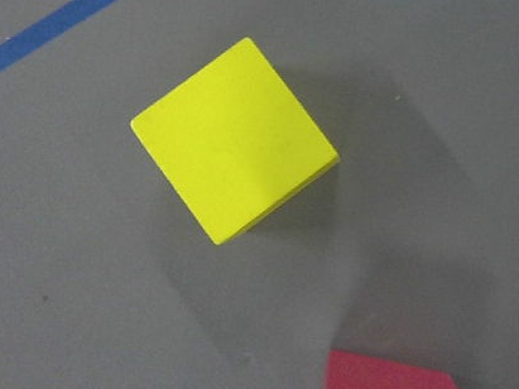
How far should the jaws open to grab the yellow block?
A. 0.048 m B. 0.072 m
A.
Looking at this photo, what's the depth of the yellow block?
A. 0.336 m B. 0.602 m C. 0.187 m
C.
